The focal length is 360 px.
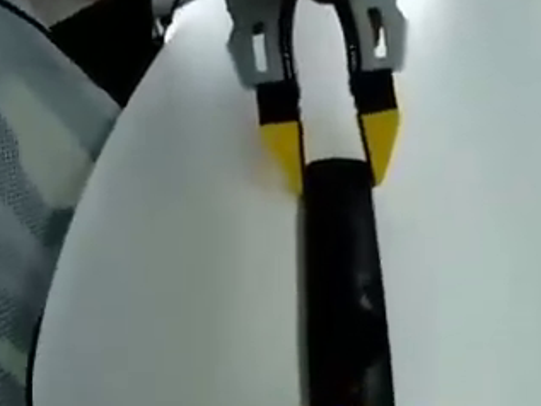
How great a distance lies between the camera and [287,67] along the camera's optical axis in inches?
7.34

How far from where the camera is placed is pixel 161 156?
0.26m

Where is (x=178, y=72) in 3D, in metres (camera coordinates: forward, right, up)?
(0.330, -0.094, 0.126)

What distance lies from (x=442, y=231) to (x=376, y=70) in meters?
0.10

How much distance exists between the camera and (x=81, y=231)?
0.740 feet

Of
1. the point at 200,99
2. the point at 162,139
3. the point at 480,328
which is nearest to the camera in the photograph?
the point at 480,328

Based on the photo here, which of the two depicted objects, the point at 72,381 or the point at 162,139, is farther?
the point at 162,139

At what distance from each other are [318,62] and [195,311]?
243 millimetres

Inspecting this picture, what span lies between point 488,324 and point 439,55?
27.7 cm

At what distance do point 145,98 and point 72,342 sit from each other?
21.6 centimetres

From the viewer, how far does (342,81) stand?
293 mm

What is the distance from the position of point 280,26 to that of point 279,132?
0.193 ft

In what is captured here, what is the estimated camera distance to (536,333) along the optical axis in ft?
0.48

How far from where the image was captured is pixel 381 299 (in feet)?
0.53

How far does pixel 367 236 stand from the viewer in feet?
0.60

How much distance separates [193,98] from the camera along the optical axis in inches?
11.75

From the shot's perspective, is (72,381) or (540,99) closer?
(72,381)

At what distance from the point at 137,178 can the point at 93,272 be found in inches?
2.91

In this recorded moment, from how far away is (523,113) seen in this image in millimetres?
257

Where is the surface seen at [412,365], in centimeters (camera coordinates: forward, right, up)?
(15.2, 6.6, -7.9)

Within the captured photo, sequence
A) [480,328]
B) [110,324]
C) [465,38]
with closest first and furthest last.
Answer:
[480,328]
[110,324]
[465,38]

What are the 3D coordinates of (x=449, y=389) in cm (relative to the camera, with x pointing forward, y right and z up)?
(14.1, 8.3, -9.0)

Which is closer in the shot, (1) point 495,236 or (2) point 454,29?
(1) point 495,236
